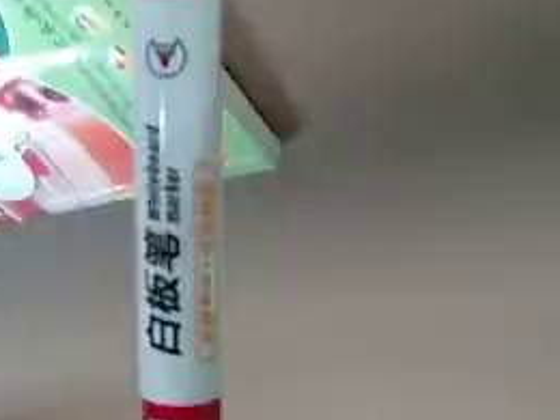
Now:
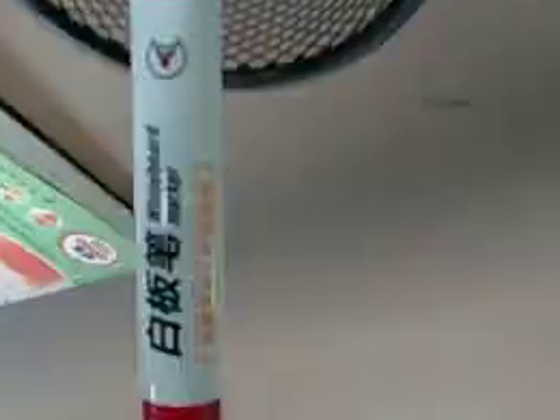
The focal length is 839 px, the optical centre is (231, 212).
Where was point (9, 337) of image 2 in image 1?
[66, 256]
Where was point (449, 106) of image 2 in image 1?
out of view
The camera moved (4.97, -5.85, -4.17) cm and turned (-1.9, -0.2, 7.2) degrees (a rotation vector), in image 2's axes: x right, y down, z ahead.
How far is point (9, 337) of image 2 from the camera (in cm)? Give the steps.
Match in image 1: (66, 256)
Lens distortion: small
Corrected for the turn = (66, 256) rotated by (1.9, 0.2, -7.2) degrees = (74, 248)
Parallax in y = 248 - 337 = -89 px
Pixels from centre = 248 - 212 = 36 px
Depth = (focal length * move down - pixels from centre * move ahead) / parallax = (839 * (-5.85) - 36 * (-4.17)) / (-89) = (-4908.15 - (-150.12)) / (-89) = -4758.03 / (-89) = 53.5 cm
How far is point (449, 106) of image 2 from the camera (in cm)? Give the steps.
Match in image 1: out of view, so can't triangulate
Estimated depth ~ 30.2 cm
